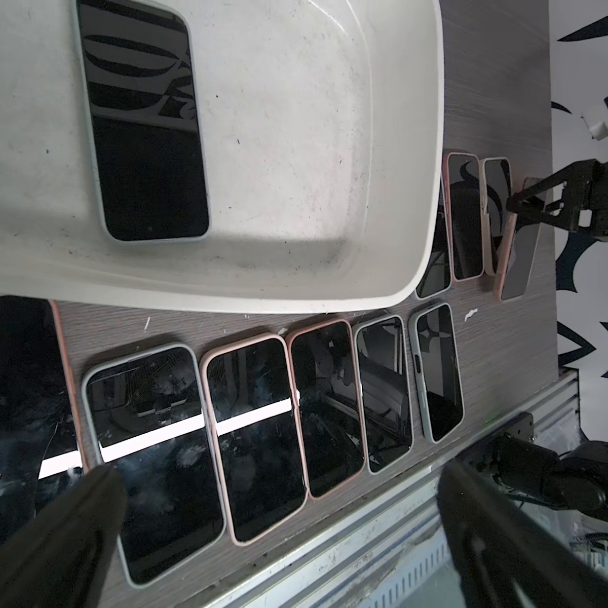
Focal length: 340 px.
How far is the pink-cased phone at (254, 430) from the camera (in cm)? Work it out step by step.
Physical size ≈ 15.7 cm
Opposite edges: (241, 340), (269, 532)
Size in pixels = √((269 - 241)² + (532 - 340)²) = 194 px
Distance = focal length · physical size / size in pixels = 340 · 15.7 / 194 = 27.5 cm
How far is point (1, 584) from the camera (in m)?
0.061
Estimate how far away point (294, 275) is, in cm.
29.6
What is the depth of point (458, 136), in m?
0.433
